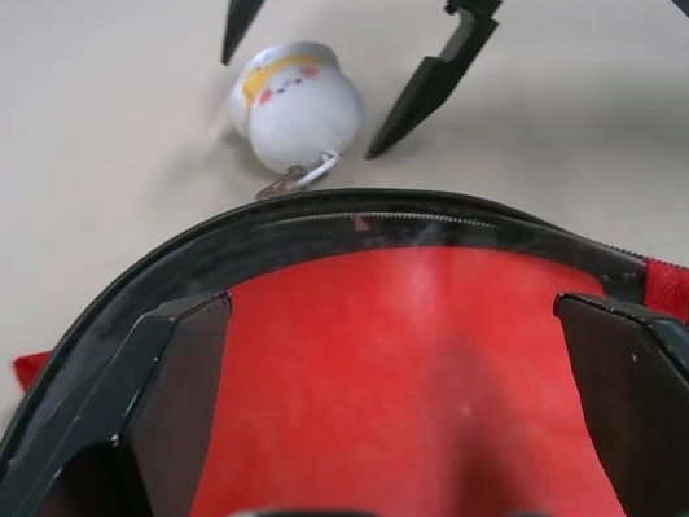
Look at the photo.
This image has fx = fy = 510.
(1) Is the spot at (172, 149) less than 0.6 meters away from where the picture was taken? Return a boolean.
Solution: True
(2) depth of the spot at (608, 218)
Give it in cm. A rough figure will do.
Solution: It's roughly 20 centimeters from the lens.
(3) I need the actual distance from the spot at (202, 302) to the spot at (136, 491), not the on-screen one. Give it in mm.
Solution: Looks like 36 millimeters.
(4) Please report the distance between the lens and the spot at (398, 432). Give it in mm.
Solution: Looks like 134 millimeters.
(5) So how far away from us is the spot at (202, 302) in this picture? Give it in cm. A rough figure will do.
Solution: I'd estimate 9 centimeters.
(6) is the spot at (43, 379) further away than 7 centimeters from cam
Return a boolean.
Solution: True
